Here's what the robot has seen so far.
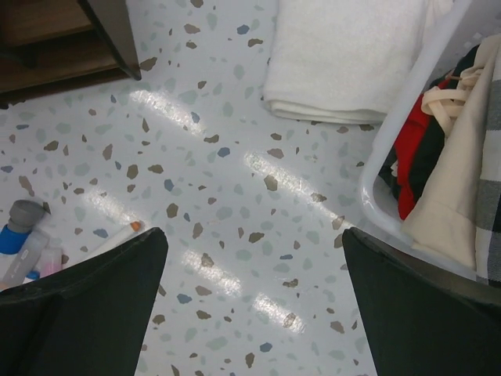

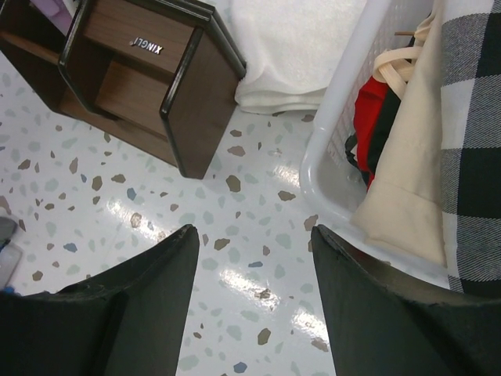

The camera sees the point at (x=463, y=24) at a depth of 18.2 centimetres.
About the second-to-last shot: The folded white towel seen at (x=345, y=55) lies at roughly 35.2 centimetres from the camera.
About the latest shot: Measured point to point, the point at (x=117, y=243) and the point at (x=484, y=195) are 37.0 centimetres apart.
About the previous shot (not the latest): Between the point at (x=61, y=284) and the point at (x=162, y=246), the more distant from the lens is the point at (x=162, y=246).
